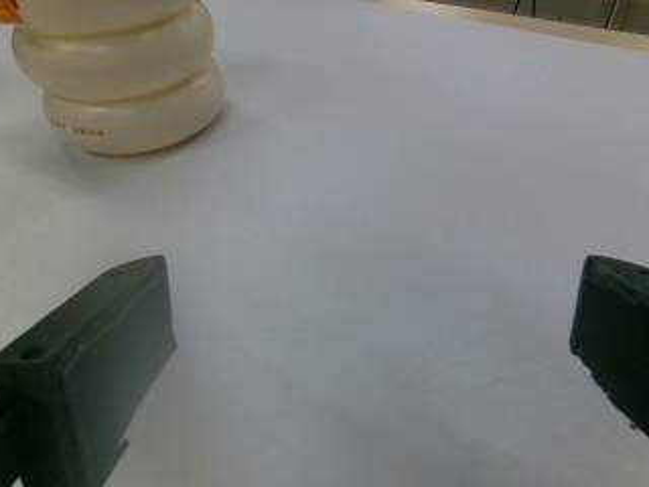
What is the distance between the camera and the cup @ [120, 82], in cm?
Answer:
Roughly 21.3 cm.
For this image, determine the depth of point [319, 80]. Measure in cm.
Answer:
Roughly 30.6 cm.
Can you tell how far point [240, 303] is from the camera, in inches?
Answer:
Roughly 6.6 in.
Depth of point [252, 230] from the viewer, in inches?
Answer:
Roughly 7.8 in.
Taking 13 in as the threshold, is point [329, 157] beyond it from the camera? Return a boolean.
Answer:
False
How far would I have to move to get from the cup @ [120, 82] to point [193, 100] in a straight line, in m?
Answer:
Roughly 0.039 m.
